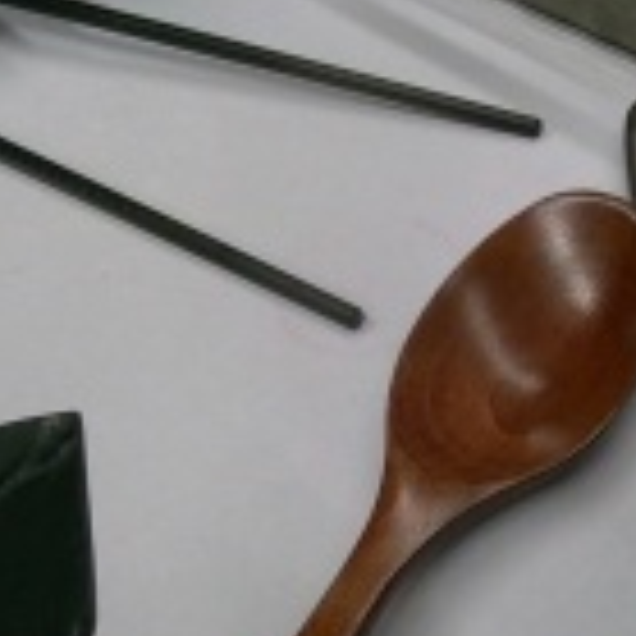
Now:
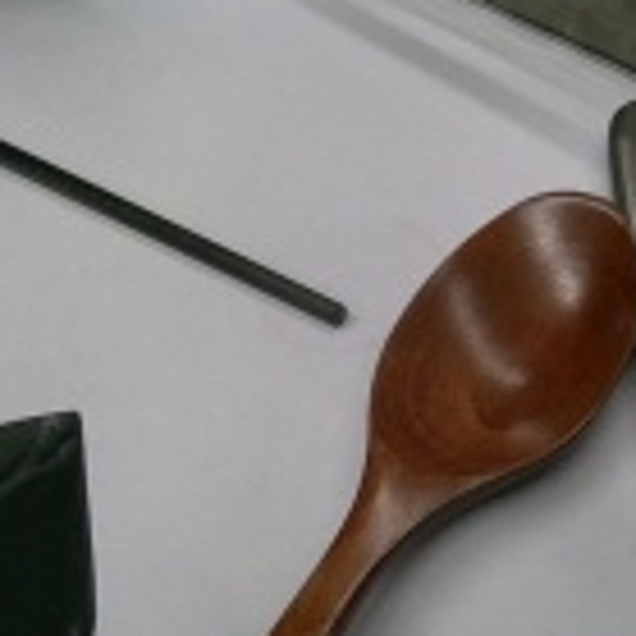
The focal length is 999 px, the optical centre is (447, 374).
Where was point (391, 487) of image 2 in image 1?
[410, 494]
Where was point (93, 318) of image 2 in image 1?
[113, 324]
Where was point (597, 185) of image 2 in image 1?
[614, 181]
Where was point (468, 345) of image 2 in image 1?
[485, 349]
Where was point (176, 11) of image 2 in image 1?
[188, 8]
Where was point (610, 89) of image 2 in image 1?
[627, 80]
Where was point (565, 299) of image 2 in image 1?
[581, 302]
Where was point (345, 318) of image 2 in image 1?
[363, 321]
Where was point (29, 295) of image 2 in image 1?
[49, 301]
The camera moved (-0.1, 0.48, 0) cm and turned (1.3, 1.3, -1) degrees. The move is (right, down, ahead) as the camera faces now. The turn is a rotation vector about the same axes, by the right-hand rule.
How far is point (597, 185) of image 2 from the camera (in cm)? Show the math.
In image 1: (614, 181)
Lens distortion: small
With the camera's turn undone = (614, 181) rotated by (-1.3, -1.3, 1) degrees = (593, 208)
Parallax in y = 208 − 185 = 23 px
Pixels from centre = 208 − 374 = -166 px
Depth = (focal length × move down − pixels from centre × move ahead) / parallax = (999 × 0.48 − (-166) × 0) / 23 = (479.52 − 0) / 23 = 479.52 / 23 = 20.8 cm
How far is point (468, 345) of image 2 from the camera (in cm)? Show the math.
In image 1: (485, 349)
Lens distortion: small
With the camera's turn undone = (485, 349) rotated by (-1.3, -1.3, 1) degrees = (463, 372)
Parallax in y = 372 − 345 = 27 px
Pixels from centre = 372 − 374 = -2 px
Depth = (focal length × move down − pixels from centre × move ahead) / parallax = (999 × 0.48 − (-2) × 0) / 27 = (479.52 − 0) / 27 = 479.52 / 27 = 17.8 cm
